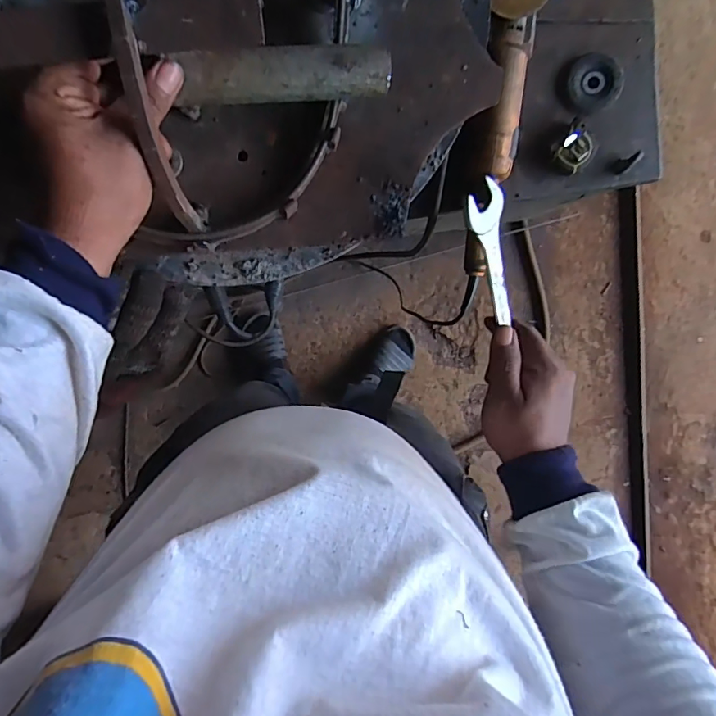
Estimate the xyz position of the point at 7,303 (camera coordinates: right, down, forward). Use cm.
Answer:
(-18.0, -2.8, 24.7)

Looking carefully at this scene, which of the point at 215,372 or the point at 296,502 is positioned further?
the point at 215,372

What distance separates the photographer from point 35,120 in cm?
26.6

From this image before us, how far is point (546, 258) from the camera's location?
3.981ft

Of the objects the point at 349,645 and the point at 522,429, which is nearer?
the point at 349,645

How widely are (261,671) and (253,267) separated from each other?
0.296 m

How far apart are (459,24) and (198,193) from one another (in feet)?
0.777

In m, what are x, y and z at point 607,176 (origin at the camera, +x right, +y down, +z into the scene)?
(0.353, -0.257, 0.681)

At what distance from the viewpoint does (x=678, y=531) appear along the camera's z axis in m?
1.332

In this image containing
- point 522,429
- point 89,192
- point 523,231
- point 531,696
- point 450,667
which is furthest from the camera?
point 523,231

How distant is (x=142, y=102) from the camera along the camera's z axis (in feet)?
0.877

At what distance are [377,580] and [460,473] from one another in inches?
10.59

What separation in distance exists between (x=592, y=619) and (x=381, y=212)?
325 millimetres

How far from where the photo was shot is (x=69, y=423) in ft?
0.901

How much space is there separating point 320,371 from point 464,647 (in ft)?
3.375

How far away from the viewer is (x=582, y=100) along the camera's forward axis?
667 millimetres

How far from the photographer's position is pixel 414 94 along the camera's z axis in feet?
1.218

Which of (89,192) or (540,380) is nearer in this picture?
(89,192)

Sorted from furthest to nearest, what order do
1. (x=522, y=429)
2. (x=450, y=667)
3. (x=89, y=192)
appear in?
(x=522, y=429), (x=89, y=192), (x=450, y=667)

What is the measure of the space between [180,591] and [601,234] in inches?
50.92

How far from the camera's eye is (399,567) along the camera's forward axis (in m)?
0.223

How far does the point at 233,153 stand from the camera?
0.369 metres

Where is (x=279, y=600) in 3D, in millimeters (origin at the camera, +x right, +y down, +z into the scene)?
(-33, 103, 204)
